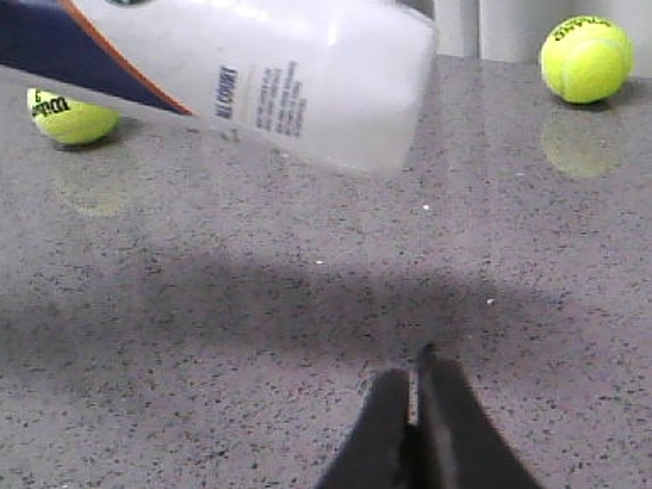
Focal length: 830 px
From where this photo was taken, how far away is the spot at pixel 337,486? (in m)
0.084m.
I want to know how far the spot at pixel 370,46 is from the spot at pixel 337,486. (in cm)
23.8cm.
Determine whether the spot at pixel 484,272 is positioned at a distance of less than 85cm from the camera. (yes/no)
Yes.
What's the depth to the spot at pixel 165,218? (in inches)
22.0in.
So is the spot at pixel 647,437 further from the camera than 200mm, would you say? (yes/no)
Yes.
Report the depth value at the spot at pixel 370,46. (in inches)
11.9in.
